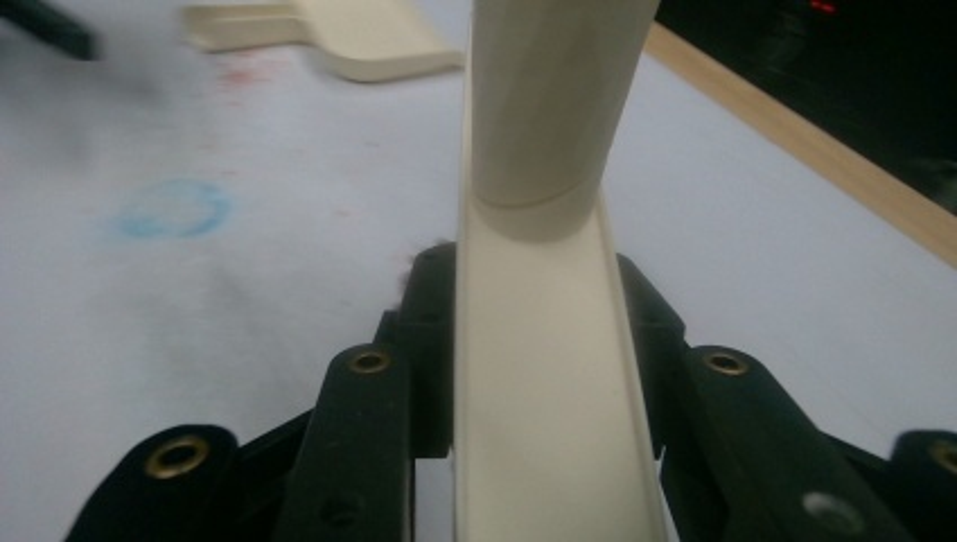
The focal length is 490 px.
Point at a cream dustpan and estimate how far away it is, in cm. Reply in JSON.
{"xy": [373, 37], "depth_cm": 38.9}
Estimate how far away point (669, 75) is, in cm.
41.1
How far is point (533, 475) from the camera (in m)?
0.067
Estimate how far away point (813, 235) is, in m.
0.304
